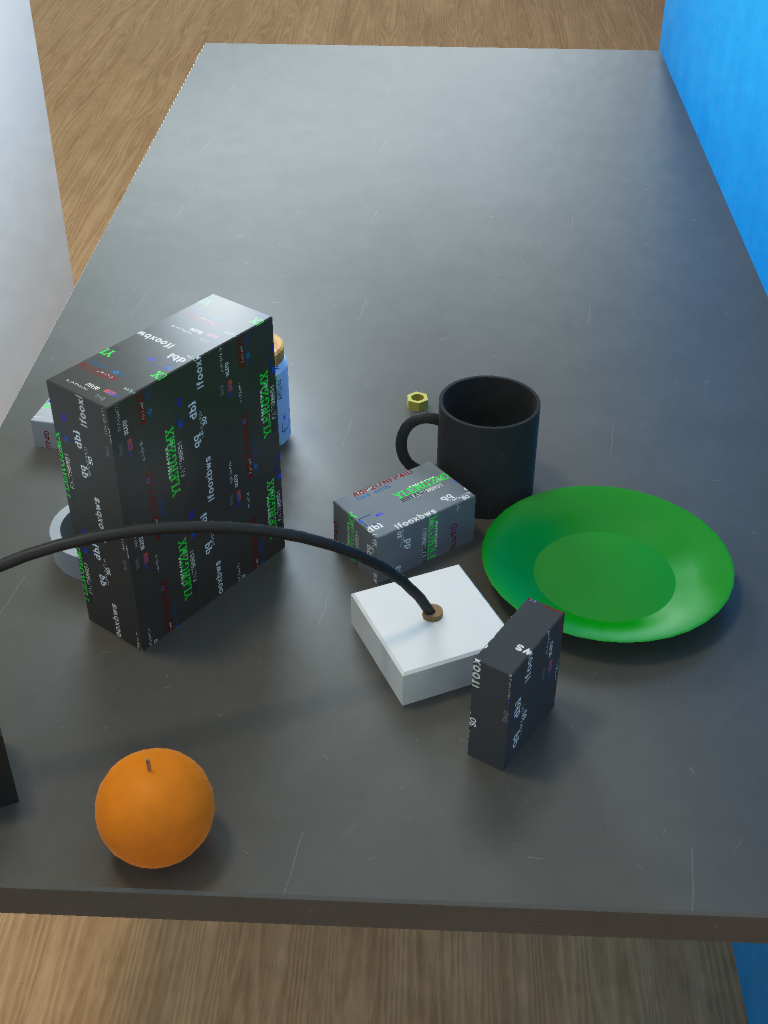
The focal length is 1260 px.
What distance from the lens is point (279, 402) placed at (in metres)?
1.154

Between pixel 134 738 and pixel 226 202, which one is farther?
pixel 226 202

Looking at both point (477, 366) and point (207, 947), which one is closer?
point (477, 366)

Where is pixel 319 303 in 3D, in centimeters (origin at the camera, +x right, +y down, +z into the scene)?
(-7.3, -23.6, 142.5)

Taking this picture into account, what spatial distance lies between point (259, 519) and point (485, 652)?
0.881 ft

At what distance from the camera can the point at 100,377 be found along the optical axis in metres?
0.863

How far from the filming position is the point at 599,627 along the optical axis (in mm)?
972

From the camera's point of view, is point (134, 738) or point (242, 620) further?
point (242, 620)

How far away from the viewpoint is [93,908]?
80.0cm

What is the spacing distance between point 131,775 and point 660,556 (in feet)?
1.613

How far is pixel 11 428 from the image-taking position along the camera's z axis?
1.214 m

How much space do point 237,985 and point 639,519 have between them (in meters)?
0.777

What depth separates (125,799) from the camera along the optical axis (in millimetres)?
765

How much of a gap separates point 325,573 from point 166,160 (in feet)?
3.117

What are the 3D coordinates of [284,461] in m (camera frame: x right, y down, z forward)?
(-0.092, -0.047, 1.170)

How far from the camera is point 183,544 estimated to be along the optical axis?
3.123ft

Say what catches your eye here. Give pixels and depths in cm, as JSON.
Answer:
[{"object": "nut", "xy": [417, 401], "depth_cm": 123.7}, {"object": "box", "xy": [406, 519], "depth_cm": 101.9}]

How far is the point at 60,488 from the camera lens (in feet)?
3.722
